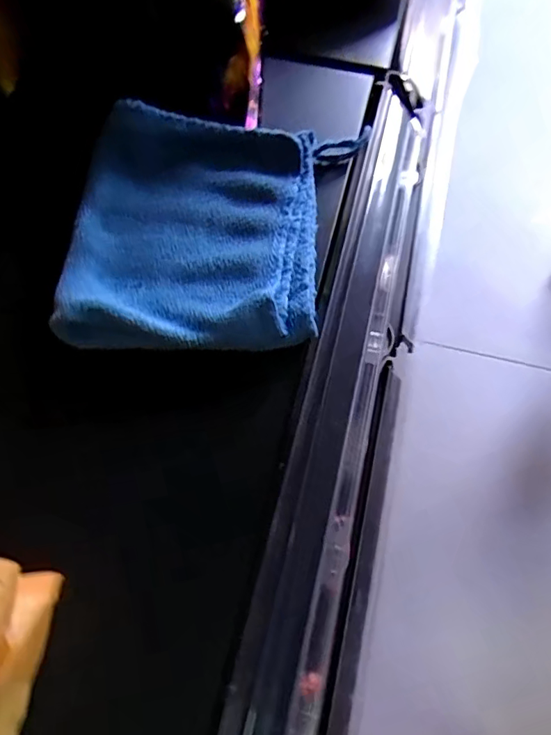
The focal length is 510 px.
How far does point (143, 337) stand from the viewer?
0.207 meters

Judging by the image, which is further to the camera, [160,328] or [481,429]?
[481,429]

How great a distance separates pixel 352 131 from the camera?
42.9 centimetres

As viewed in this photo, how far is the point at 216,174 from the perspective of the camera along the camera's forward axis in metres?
0.244

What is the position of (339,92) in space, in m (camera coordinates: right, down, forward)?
(0.049, -0.210, 0.386)

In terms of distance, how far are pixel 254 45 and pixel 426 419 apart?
53.0 cm

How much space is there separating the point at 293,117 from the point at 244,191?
160 millimetres

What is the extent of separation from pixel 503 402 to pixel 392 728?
41.3cm

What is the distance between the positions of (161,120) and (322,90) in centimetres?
17.8

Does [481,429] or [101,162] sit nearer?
[101,162]

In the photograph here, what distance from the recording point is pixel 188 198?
24.3 centimetres

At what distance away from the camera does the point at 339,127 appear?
41.5 cm

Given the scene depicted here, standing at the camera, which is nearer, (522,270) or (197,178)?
(197,178)

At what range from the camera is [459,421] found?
0.688 meters

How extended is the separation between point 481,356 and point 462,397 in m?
0.064

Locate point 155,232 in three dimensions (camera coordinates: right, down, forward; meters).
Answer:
(-0.055, -0.062, 0.233)

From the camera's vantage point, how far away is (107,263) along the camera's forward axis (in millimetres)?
223

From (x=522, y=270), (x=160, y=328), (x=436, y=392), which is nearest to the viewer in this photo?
(x=160, y=328)

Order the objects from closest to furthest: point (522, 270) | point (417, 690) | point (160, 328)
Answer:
point (160, 328)
point (417, 690)
point (522, 270)

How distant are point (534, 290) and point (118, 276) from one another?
730 millimetres

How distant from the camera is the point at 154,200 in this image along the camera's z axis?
0.242m

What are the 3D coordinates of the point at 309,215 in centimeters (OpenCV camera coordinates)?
(1.6, -7.3, 24.2)

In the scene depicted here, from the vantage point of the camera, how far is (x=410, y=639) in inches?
22.36
